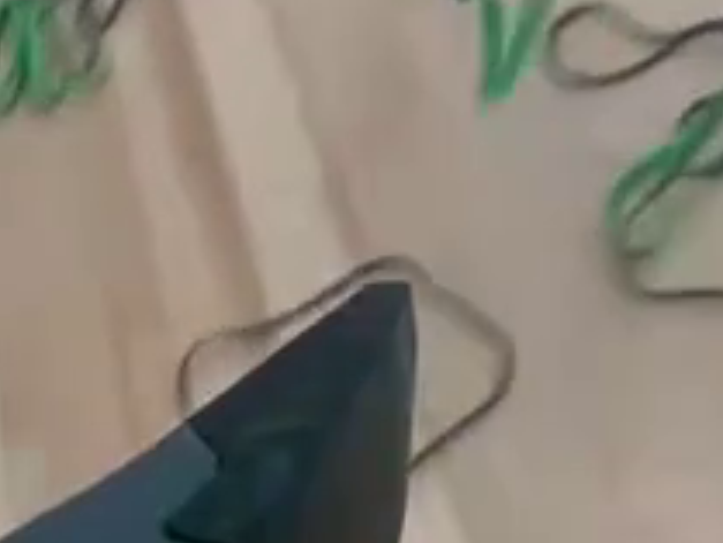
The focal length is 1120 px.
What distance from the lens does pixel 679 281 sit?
1.208 ft

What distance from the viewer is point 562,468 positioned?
36.8 centimetres

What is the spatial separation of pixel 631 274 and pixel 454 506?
0.320ft

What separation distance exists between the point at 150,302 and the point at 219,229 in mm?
43

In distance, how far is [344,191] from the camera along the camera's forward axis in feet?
1.508

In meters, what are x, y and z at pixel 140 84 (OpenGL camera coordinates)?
(-0.106, 0.091, -0.552)

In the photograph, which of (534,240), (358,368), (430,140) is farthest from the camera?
(430,140)

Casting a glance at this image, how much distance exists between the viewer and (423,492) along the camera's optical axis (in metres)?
0.392

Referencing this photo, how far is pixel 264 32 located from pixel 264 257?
117mm

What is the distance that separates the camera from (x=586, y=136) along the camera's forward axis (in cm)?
40.8

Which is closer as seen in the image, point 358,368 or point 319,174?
point 358,368

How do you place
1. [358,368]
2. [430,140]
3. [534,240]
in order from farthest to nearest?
[430,140]
[534,240]
[358,368]

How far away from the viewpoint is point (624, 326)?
1.226 feet

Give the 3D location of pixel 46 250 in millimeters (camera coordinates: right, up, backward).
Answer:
(-144, 11, -542)

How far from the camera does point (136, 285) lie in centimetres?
50.1

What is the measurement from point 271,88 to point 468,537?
224 millimetres

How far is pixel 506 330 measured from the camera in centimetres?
39.7

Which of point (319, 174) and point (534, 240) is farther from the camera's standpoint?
point (319, 174)

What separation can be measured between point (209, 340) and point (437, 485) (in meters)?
0.124

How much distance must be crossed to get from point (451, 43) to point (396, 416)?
0.381m

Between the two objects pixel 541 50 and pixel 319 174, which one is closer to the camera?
pixel 541 50

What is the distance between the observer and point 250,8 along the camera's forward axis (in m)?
0.531

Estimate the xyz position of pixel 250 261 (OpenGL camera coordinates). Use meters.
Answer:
(-0.044, 0.005, -0.471)
